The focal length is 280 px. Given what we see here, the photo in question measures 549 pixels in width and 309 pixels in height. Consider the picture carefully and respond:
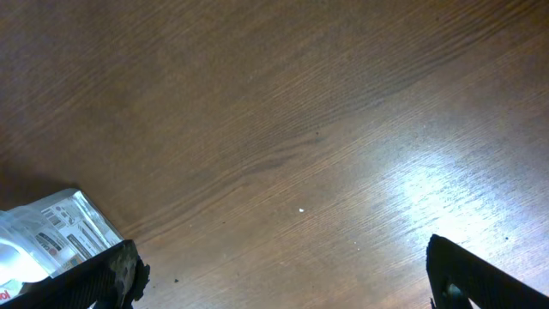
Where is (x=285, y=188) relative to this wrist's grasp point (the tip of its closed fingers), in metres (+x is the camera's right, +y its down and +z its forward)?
(0.015, 0.005, 0.221)

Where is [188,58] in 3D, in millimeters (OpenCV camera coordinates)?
(-86, -97, 285)

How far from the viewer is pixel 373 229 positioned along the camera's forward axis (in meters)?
0.325

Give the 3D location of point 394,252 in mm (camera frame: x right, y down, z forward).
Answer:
(147, 119, 332)

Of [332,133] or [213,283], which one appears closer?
[332,133]

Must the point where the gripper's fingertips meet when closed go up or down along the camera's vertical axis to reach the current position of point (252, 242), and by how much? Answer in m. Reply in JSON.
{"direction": "down", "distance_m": 0.071}

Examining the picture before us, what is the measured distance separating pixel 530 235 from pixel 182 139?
1.370 ft

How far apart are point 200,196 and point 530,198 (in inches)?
14.81

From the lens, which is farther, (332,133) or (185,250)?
(185,250)

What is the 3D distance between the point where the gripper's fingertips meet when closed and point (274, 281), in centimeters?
27.9

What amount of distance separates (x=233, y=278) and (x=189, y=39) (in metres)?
0.281

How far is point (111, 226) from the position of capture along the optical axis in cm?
33.0

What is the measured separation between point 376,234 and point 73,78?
1.239 ft

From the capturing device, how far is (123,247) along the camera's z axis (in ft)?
0.284

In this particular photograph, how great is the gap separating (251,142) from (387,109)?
5.84 inches

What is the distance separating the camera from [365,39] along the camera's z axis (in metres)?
0.278

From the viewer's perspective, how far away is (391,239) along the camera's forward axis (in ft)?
1.076

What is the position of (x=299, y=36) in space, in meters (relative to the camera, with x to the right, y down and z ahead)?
(0.028, -0.117, 0.279)

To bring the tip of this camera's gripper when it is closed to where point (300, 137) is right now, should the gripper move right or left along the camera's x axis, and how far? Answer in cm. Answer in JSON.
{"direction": "right", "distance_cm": 3.1}

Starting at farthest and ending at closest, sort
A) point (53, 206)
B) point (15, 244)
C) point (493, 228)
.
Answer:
1. point (493, 228)
2. point (53, 206)
3. point (15, 244)

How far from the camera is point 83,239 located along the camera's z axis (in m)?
0.295

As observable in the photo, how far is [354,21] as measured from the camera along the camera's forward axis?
0.275m

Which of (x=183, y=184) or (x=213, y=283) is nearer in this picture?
(x=183, y=184)

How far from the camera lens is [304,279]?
34.3 centimetres

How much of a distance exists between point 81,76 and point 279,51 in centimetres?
21.0

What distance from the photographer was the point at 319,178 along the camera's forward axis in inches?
12.30

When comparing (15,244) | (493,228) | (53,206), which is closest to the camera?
(15,244)
